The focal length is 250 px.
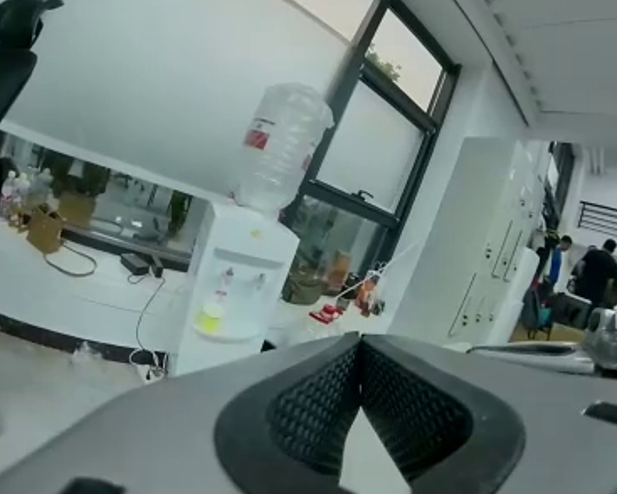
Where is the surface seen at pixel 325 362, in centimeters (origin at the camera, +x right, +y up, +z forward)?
(0.5, -4.2, 9.0)

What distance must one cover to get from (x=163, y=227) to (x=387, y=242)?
5.191 feet

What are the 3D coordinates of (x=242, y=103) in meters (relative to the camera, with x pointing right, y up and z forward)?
(-0.374, 0.754, 1.234)

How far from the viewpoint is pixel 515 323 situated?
2.042 meters

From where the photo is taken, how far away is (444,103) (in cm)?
174.6

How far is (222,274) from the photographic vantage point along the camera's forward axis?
86.7 cm

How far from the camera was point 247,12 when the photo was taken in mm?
1039

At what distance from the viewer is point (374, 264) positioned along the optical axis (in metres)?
2.010

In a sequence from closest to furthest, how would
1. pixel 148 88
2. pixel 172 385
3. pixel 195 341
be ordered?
pixel 172 385
pixel 195 341
pixel 148 88

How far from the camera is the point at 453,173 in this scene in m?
1.611

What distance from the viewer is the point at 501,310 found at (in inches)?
70.42

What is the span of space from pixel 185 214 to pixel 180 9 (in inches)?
43.17

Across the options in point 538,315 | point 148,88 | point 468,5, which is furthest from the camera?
point 538,315

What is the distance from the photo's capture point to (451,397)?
6.1 centimetres

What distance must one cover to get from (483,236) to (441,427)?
166.2 centimetres

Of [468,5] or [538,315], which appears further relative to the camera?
[538,315]

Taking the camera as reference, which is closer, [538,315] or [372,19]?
[372,19]

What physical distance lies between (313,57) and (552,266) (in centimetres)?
359.8

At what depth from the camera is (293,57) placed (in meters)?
1.236

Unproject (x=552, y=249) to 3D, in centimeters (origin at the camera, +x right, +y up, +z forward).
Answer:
(303.9, -12.3, 232.3)

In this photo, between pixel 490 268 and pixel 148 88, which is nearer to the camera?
pixel 148 88

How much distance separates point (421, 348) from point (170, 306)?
1.197 m

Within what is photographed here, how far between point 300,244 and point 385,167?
85.7 centimetres
